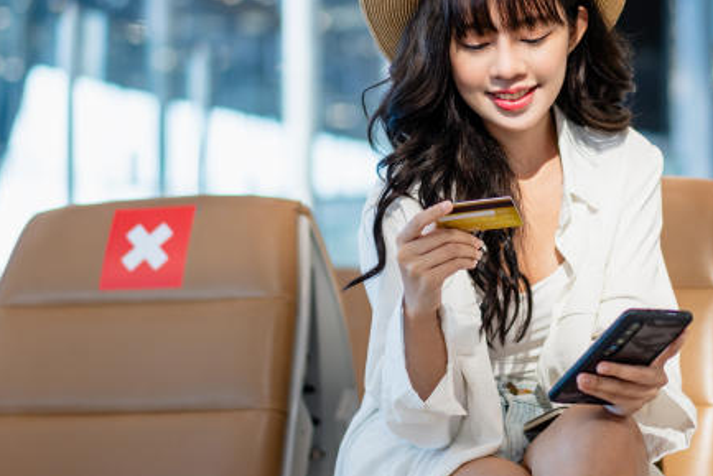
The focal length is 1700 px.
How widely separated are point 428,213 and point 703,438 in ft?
3.14

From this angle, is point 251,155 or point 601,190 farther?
point 251,155

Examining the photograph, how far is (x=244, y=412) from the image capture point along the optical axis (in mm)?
2957

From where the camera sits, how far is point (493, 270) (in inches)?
93.3

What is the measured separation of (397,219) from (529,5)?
37 centimetres

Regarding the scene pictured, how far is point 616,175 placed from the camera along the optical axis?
249 cm

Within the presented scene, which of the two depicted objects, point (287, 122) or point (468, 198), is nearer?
point (468, 198)

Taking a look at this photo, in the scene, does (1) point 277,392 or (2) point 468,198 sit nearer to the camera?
(2) point 468,198

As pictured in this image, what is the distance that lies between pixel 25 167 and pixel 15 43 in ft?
2.72

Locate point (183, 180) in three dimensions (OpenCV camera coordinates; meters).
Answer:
(-1.31, -0.44, 13.03)

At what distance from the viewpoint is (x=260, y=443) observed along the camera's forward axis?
2.92m

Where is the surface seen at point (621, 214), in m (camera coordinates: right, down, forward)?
(0.39, -0.03, 2.46)

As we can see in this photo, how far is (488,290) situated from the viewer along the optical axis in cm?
236

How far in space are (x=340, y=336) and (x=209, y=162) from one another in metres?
10.2

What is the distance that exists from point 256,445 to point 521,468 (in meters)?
0.78

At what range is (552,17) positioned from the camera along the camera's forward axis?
245 centimetres

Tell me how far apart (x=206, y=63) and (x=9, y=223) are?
314cm

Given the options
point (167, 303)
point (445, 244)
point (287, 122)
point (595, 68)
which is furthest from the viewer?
point (287, 122)

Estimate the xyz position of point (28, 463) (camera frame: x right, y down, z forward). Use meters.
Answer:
(-0.58, 0.40, 3.05)

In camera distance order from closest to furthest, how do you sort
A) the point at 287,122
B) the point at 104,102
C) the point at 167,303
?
the point at 167,303, the point at 287,122, the point at 104,102

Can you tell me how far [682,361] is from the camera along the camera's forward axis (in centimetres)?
292

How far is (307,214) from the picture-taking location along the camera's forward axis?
123 inches

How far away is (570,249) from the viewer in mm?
2424
